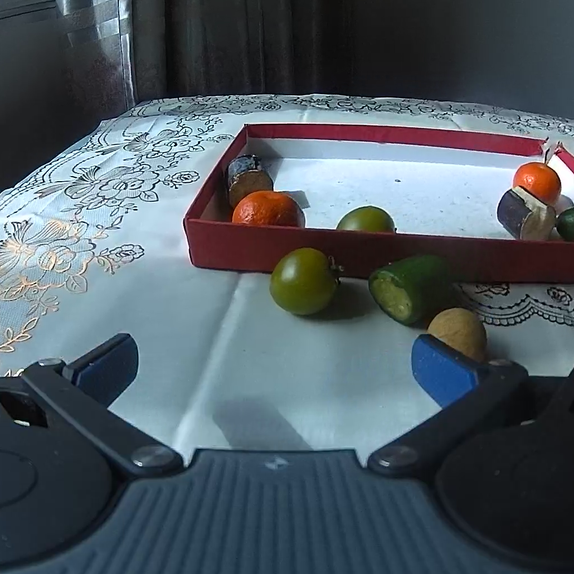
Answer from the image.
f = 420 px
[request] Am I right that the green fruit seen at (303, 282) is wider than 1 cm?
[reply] Yes.
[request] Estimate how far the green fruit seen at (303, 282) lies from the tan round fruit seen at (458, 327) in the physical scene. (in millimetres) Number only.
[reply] 77
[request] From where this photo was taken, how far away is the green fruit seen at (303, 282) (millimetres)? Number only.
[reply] 200
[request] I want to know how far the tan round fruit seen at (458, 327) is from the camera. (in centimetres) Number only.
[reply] 16.6
